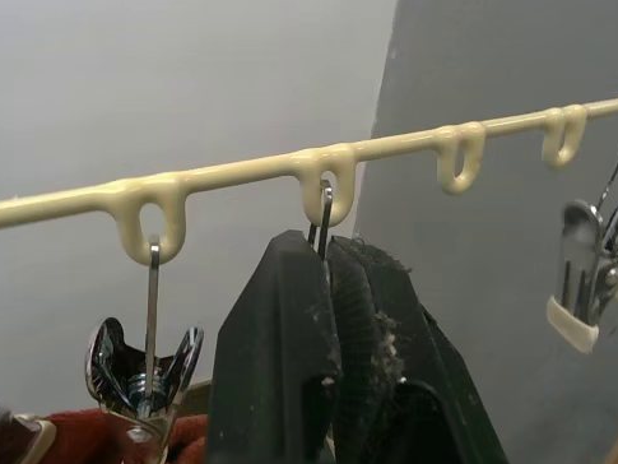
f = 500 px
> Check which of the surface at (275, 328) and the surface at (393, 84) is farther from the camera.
the surface at (393, 84)
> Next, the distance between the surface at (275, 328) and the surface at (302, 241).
0.024 m
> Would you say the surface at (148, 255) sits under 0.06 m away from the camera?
no
